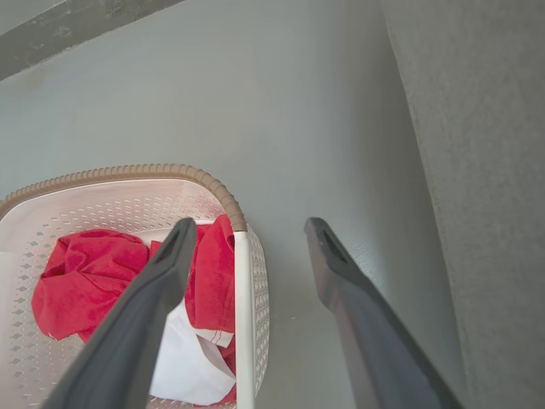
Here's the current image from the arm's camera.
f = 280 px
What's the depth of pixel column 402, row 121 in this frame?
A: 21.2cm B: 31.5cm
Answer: B
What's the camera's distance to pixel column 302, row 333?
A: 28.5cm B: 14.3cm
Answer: A
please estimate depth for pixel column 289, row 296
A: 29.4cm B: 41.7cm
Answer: A
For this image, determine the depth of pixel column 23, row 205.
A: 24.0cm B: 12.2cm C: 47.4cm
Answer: A
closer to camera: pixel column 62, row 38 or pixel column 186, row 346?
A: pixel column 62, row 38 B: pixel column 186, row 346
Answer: B
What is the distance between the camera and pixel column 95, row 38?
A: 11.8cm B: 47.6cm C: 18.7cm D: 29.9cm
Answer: B
